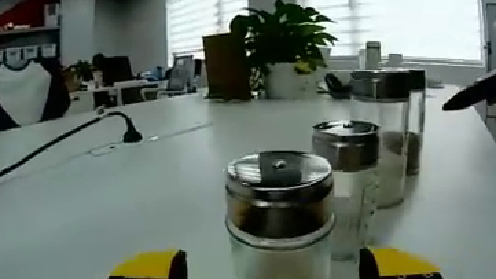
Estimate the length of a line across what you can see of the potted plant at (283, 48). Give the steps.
Actual size ≈ 29.7 cm
Opposite edges: (249, 62), (326, 32)
Size in pixels = √((326 - 249)² + (62 - 32)²) = 83 px
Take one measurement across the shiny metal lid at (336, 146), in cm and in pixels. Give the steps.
Actual size ≈ 4.0 cm
Opposite edges: (312, 146), (378, 146)
Size in pixels = 378 - 312 = 66 px
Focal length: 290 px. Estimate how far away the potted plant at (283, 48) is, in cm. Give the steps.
Depth = focal length × actual size / size in pixels = 290 × 29.7 / 83 = 103.8 cm
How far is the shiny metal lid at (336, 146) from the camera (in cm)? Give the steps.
Depth = focal length × actual size / size in pixels = 290 × 4.0 / 66 = 17.6 cm
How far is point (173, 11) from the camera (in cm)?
395.5
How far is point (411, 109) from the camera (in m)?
0.29
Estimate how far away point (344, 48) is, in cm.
254.6
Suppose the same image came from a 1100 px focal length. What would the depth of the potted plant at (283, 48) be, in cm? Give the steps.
Depth = focal length × actual size / size in pixels = 1100 × 29.7 / 83 = 393.6 cm
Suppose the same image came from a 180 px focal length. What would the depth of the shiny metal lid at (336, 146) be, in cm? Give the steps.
Depth = focal length × actual size / size in pixels = 180 × 4.0 / 66 = 10.9 cm
